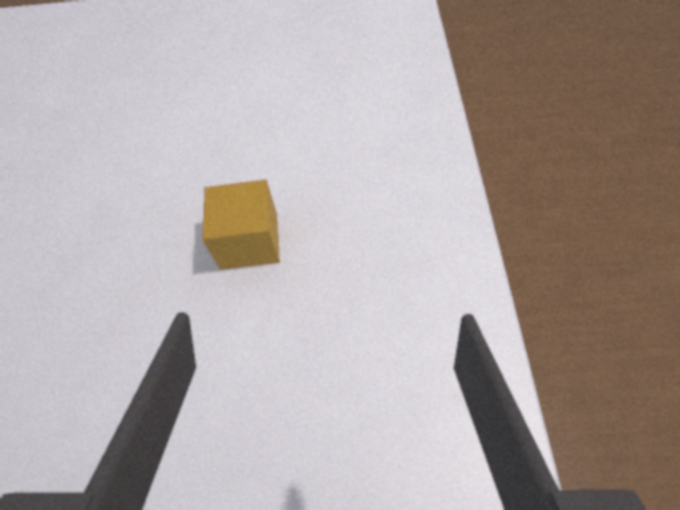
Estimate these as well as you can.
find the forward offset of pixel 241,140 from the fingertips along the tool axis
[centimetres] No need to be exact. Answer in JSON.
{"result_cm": 30}
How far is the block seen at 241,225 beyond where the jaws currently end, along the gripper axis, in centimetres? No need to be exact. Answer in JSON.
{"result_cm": 18}
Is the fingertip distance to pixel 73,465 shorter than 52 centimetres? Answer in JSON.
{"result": true}
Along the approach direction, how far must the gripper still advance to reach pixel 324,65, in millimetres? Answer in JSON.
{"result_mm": 368}
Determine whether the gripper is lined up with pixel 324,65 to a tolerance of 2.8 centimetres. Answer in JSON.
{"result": false}
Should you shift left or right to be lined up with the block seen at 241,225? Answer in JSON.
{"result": "left"}
